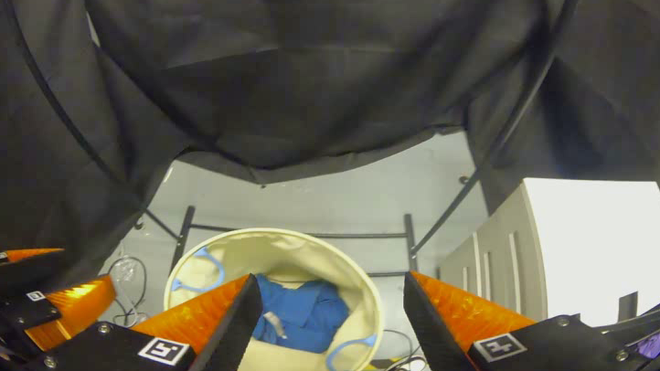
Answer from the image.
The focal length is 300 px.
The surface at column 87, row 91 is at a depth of 69.4 centimetres.
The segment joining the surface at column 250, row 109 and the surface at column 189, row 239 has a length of 58.3 centimetres.
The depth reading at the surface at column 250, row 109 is 101.0 centimetres.
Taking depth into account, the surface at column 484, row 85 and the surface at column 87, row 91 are 156.7 centimetres apart.
